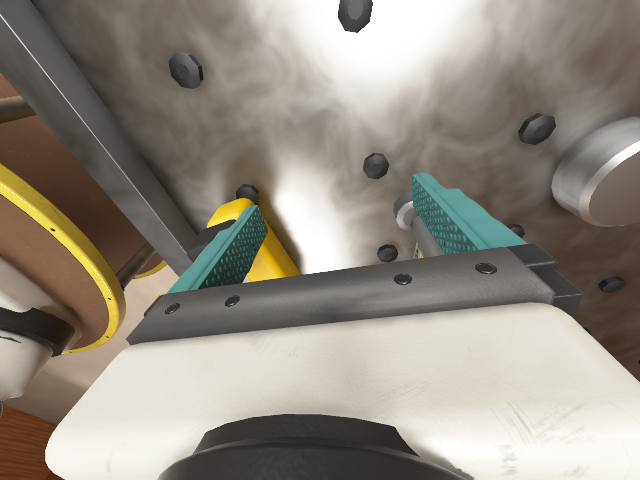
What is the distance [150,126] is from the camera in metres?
0.262

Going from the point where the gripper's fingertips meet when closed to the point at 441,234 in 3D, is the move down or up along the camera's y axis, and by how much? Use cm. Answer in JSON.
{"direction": "down", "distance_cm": 2.3}

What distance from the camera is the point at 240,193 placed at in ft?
0.968

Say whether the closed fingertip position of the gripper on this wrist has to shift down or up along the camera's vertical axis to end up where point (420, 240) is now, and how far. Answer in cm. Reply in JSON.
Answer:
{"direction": "down", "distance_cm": 2.6}

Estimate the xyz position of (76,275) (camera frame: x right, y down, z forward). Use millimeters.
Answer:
(-382, 56, 391)

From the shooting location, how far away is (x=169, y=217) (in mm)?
307

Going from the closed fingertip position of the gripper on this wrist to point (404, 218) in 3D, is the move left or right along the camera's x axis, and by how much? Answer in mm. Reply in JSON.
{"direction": "right", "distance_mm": 69}

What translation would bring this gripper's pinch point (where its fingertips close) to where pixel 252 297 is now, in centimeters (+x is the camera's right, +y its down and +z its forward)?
(-3.1, 4.3, -10.9)

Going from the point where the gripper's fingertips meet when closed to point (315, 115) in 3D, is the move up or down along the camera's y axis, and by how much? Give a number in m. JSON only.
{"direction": "up", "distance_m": 0.098}

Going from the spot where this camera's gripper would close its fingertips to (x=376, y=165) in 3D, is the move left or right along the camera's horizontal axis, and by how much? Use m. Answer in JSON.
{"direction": "right", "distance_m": 0.049}

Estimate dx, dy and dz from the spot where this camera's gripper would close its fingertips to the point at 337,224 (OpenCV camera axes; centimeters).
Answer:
(1.2, 0.5, 14.4)

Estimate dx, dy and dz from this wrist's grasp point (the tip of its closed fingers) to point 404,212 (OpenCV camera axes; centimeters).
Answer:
(6.8, 0.0, 4.7)

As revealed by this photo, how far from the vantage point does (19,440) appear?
382.3cm

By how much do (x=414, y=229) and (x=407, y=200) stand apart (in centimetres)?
3.1

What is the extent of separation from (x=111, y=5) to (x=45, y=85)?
0.088 metres

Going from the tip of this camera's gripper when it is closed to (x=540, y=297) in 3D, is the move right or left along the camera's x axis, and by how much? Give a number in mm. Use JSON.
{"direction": "right", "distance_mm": 38}

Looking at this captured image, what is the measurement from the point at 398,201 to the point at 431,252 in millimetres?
74

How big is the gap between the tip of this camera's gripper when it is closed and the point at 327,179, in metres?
0.114

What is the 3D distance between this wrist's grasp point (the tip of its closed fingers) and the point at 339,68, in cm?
13.4

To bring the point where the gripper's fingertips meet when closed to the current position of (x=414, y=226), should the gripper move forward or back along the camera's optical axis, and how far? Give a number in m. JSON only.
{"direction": "forward", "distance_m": 0.032}
